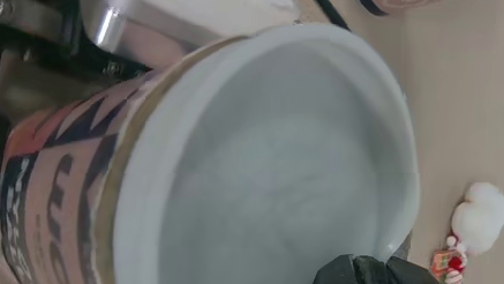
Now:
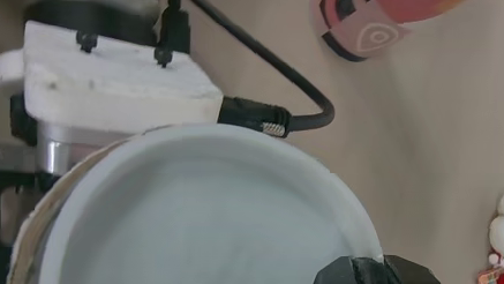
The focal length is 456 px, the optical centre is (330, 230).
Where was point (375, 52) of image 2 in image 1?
[398, 10]
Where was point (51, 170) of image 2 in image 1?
[100, 43]
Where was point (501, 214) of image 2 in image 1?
[467, 200]
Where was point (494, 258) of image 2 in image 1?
[451, 240]
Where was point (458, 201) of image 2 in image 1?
[433, 179]
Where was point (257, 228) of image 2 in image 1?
[331, 162]
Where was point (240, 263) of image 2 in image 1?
[307, 194]
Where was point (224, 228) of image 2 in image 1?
[301, 154]
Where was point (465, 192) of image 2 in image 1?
[441, 172]
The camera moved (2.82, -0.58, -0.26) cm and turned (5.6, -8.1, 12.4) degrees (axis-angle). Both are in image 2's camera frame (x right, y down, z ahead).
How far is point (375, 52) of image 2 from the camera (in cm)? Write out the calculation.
Same point in image 1: (398, 10)
Lens distortion: small
With the camera's turn undone = (398, 10) rotated by (-5.6, 8.1, -12.4) degrees = (417, 42)
Shift in x = 417 - 375 = 42 px
Pixels from centre = 417 - 330 = 87 px
Depth = (focal length × move right - pixels from centre × move ahead) / shift = (456 × 2.82 - 87 × (-0.26)) / 42 = (1285.92 - (-22.62)) / 42 = 1308.54 / 42 = 31.2 cm
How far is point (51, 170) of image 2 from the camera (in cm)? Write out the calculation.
Same point in image 1: (100, 43)
Lens distortion: small
With the camera's turn undone = (100, 43) rotated by (-5.6, 8.1, -12.4) degrees = (154, 144)
Shift in x = 154 - 51 = 103 px
Pixels from centre = 154 - 330 = -176 px
Depth = (focal length × move right - pixels from centre × move ahead) / shift = (456 × 2.82 - (-176) × (-0.26)) / 103 = (1285.92 - 45.76) / 103 = 1240.16 / 103 = 12.0 cm
